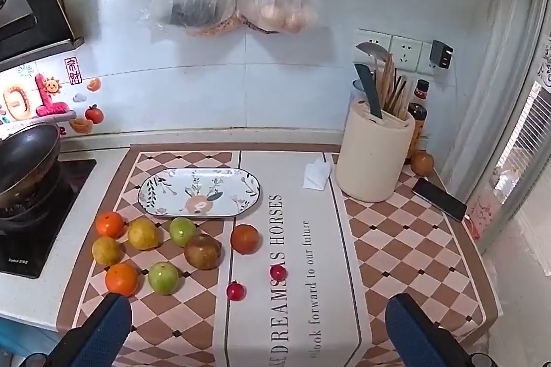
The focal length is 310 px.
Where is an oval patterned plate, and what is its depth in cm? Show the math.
Pixel: (173, 191)
Endpoints: (138, 192), (259, 192)
Size in the image = 259 - 138 = 121 px
Real size ≈ 28.0 cm
Depth = focal length × real size / size in the image = 310 × 28.0 / 121 = 71.7 cm
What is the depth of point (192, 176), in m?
0.727
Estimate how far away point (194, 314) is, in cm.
49.9
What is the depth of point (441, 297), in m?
0.511
